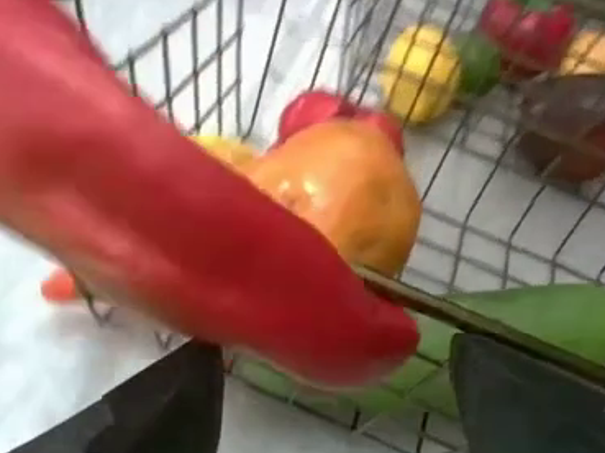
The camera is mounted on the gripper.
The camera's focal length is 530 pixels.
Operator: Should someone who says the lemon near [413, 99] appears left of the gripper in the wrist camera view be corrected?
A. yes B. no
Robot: A.
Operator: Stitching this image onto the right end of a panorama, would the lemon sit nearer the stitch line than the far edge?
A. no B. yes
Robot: A.
